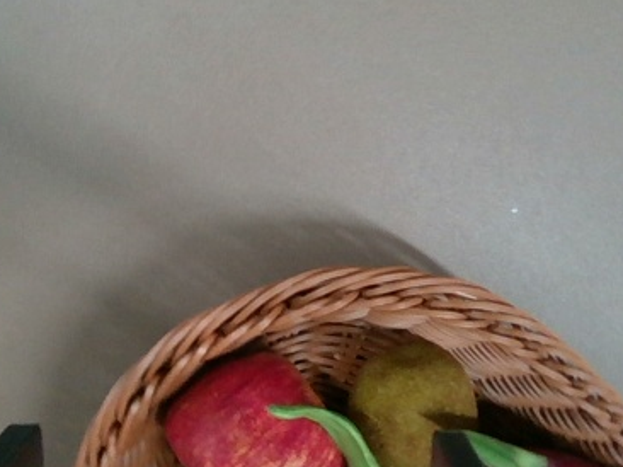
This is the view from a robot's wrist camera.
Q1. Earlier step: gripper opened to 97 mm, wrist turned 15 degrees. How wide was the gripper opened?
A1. 97 mm

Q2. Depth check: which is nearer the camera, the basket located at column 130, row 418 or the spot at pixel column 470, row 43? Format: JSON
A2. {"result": "basket located at column 130, row 418"}

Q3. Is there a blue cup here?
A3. No, there isn't.

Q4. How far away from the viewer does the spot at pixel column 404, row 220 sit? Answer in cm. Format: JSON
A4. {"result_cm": 32.0}

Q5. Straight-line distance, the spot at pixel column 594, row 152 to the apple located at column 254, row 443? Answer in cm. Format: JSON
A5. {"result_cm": 21.1}

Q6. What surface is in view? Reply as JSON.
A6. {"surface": "plain, smooth-looking", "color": "grey"}

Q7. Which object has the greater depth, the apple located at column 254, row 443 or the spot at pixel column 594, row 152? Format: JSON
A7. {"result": "spot at pixel column 594, row 152"}

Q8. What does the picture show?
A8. A brown wicker basket on a plain grey surface holds a red fruit-like item, an olive-green one and some bright green leaf-like pieces, with dark gripper tips at the bottom edge.

